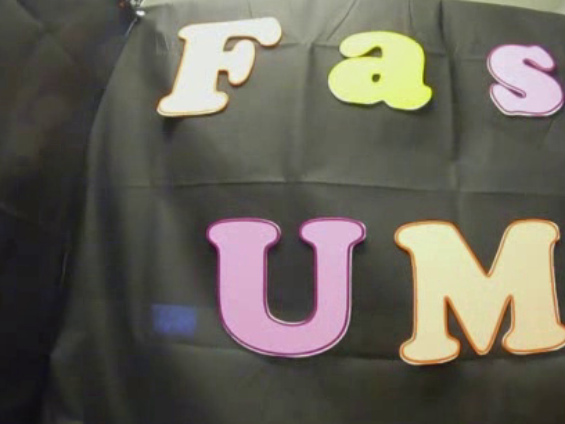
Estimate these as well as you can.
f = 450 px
From the camera's point of view, which is nearer: the spot at (281, 76) or the spot at (27, 378)? Answer: The spot at (27, 378)
From the camera's point of view, which is nearer: the spot at (208, 399) or the spot at (15, 360)? Answer: The spot at (15, 360)
From the camera's point of view, which is nearer: the spot at (112, 219) or the spot at (429, 420)? Answer: The spot at (429, 420)
quick q: the spot at (21, 251) under 200 cm from the cam? Answer: Yes
